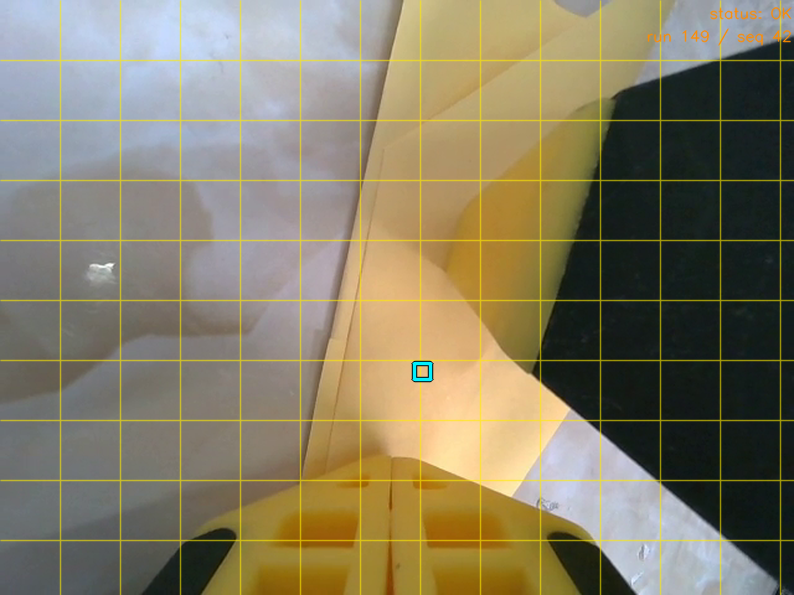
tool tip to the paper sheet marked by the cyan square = 2.3 cm
